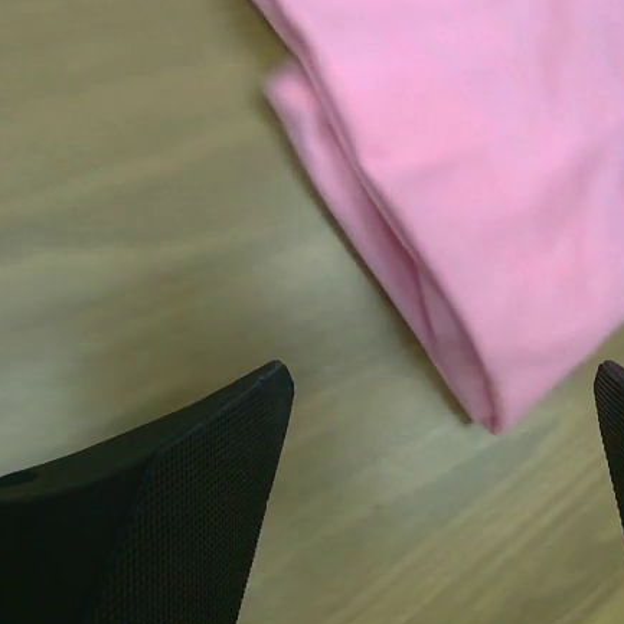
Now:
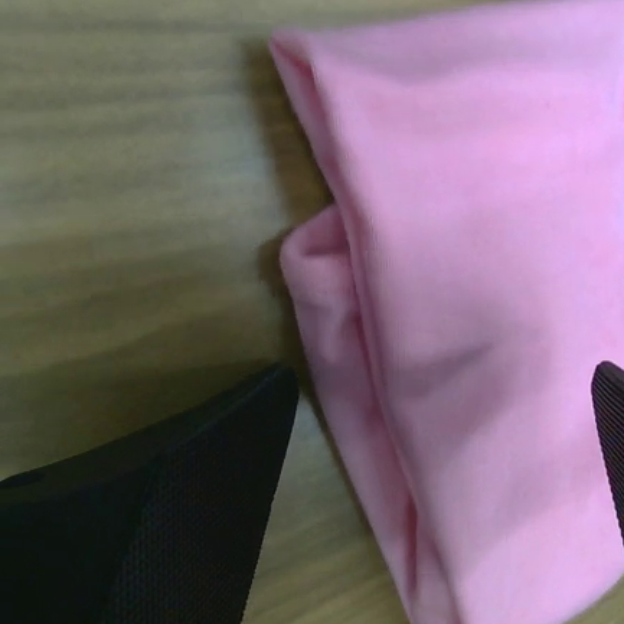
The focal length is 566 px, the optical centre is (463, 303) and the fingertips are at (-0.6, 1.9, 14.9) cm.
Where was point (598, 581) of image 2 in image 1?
[591, 315]
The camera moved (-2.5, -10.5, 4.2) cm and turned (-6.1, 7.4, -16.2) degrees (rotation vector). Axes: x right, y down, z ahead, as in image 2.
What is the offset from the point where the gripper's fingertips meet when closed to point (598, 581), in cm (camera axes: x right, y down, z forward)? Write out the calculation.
Same point in image 1: (591, 315)
Lens distortion: small
Corrected for the turn = (591, 315) rotated by (6.1, -7.4, 16.2) degrees = (517, 280)
Shift in y = 280 - 581 = -301 px
Pixels from centre = 280 - 303 = -23 px
Depth = (focal length * move down - pixels from centre * move ahead) / shift = (566 * (-10.5) - (-23) * 4.2) / (-301) = (-5943 - (-96.6)) / (-301) = -5846.4 / (-301) = 19.4 cm
Right of the camera = (x - centre x) * depth / focal length = (598 - 463) * 19.4 / 566 = 4.6 cm
Down from the camera = (y - centre y) * depth / focal length = (581 - 303) * 19.4 / 566 = 9.5 cm
From the fingertips = (right, down, depth) - fingertips = (4.6, 9.5, 19.4) - (-0.6, 1.9, 14.9) = (5.2, 7.6, 4.5) cm
Between the fingers? no
